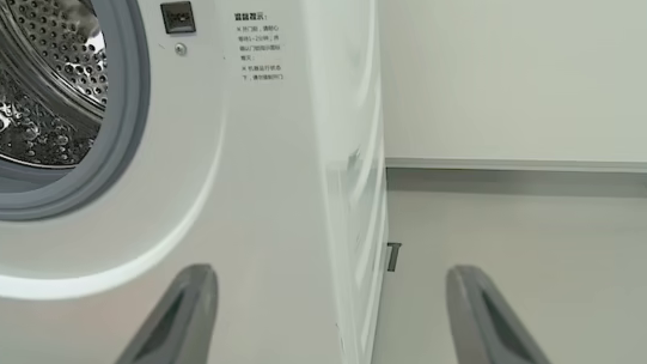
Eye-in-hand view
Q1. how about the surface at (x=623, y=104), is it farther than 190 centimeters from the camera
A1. Nope

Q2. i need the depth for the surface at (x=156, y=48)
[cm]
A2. 42.7

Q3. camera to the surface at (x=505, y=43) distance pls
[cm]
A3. 92.2

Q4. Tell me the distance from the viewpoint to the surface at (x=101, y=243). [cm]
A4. 50.4

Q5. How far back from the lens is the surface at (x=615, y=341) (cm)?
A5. 70.1

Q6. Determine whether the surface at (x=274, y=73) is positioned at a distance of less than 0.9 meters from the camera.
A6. Yep

